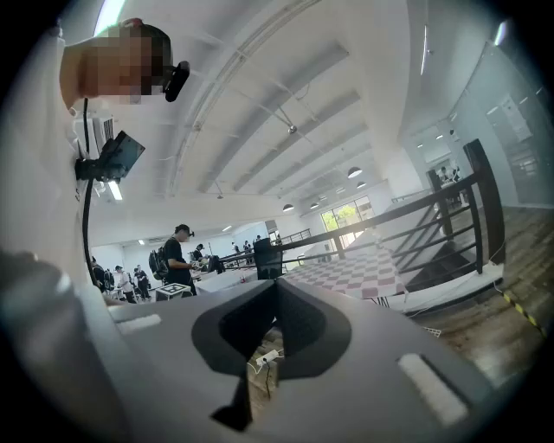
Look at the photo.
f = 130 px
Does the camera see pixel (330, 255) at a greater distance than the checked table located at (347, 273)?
yes
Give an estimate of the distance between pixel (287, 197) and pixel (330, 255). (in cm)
540.4
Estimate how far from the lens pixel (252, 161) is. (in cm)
433.5
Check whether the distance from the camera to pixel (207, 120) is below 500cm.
yes
